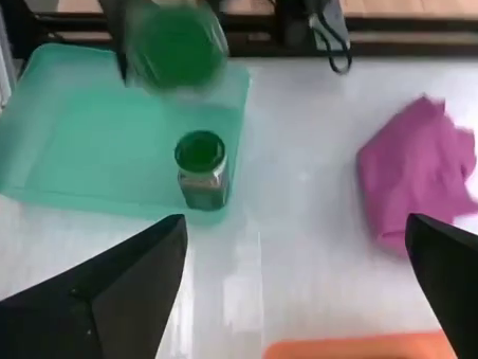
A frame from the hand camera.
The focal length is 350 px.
how far forward must the claw go to be level with the green-lidded jar near (201, 148)
~196 mm

In this wrist-cam shot, is the green-lidded jar near (201, 148) right of the fingers?
no

